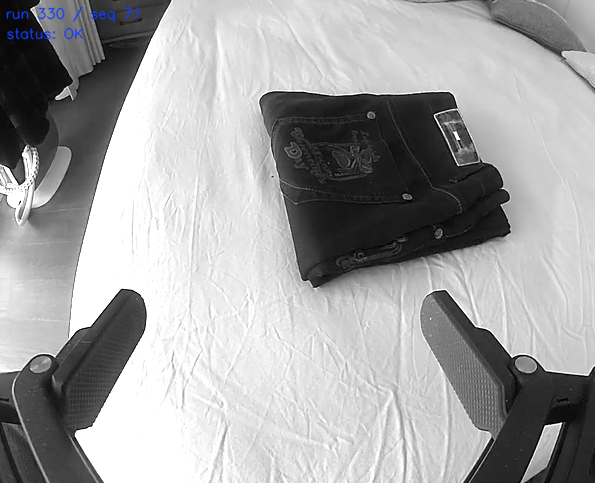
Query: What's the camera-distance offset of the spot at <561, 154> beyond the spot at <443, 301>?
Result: The distance from the camera to the spot at <561, 154> exceeds that to the spot at <443, 301> by 33.6cm.
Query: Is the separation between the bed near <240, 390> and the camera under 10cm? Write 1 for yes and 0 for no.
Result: 0
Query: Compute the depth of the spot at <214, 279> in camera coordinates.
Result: Relative to the camera, the spot at <214, 279> sits at a depth of 29.5cm.
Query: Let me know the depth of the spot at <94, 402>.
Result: The distance between the lens and the spot at <94, 402> is 7.1cm.
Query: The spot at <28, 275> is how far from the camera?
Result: The distance between the lens and the spot at <28, 275> is 93.6cm.
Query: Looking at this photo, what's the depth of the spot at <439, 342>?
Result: The z-distance from the camera to the spot at <439, 342> is 10.0cm.
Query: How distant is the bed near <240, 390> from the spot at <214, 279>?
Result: The direct distance between the spot at <214, 279> and the bed near <240, 390> works out to 10.3cm.
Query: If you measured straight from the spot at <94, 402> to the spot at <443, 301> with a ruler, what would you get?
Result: The distance from the spot at <94, 402> to the spot at <443, 301> is 11.0cm.
